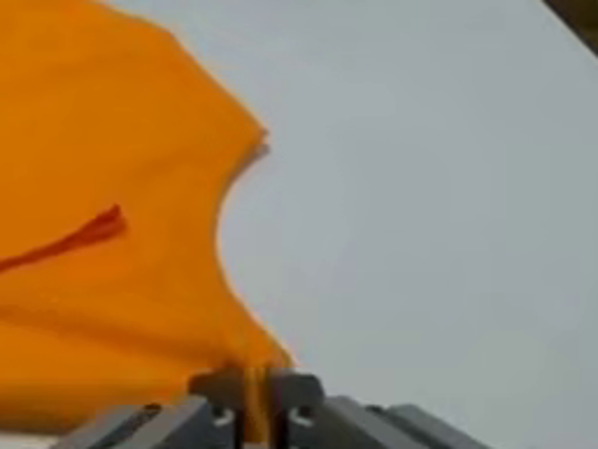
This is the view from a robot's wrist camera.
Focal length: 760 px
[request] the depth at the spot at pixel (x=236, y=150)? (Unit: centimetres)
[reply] 34.9
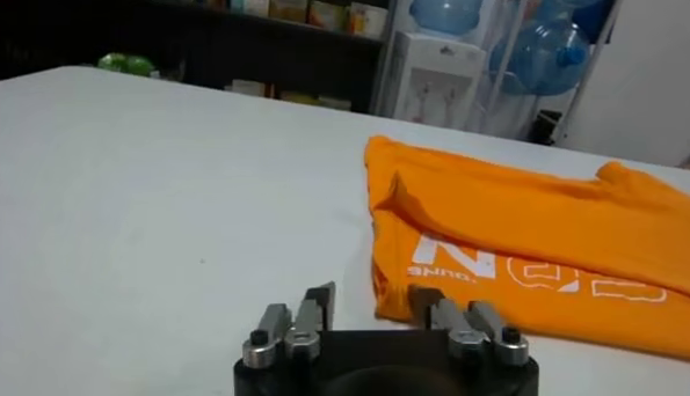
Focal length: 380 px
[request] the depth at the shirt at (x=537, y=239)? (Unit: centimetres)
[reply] 33.0
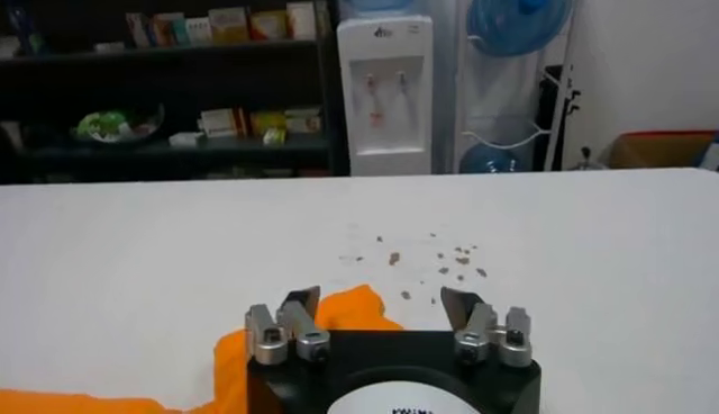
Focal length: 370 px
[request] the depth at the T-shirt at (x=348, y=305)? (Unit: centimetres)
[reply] 26.2
